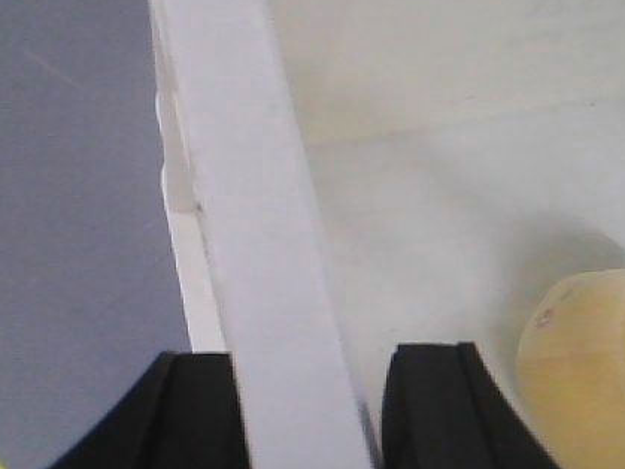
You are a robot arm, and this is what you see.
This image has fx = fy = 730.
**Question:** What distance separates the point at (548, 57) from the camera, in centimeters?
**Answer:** 31.4

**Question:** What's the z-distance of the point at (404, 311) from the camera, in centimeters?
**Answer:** 32.2

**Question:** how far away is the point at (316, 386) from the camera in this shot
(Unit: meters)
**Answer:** 0.082

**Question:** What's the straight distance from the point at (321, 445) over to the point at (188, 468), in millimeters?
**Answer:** 16

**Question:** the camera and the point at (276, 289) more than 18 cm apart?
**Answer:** no

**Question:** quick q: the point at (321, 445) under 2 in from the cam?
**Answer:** no

